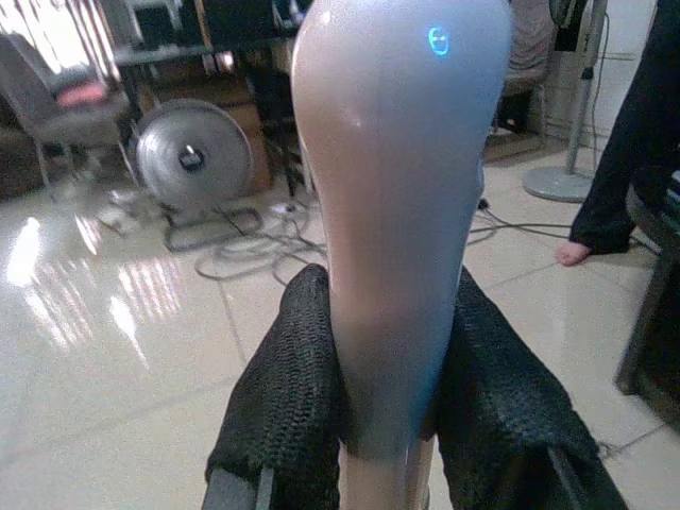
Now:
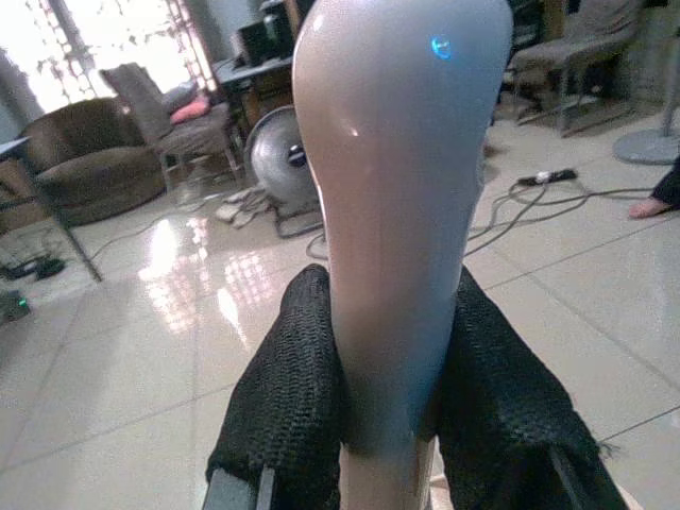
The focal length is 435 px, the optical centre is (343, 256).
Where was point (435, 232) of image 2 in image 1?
on the gripper
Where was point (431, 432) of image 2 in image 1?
on the gripper
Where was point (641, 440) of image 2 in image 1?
hidden
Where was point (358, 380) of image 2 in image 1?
on the gripper
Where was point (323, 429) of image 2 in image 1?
on the gripper
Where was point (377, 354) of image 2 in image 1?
on the gripper
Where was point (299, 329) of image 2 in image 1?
on the gripper
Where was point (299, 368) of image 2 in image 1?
on the gripper
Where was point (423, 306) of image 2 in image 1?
on the gripper
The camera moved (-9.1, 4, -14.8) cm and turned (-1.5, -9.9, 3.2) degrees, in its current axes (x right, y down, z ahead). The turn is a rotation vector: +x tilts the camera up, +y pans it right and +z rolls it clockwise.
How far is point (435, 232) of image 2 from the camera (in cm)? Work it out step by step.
Same point in image 1: it moves with the camera, so can't triangulate
Depth by eye ≈ 5.7 cm
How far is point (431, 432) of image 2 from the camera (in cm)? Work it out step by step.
Same point in image 1: it moves with the camera, so can't triangulate
Depth by eye ≈ 7.6 cm
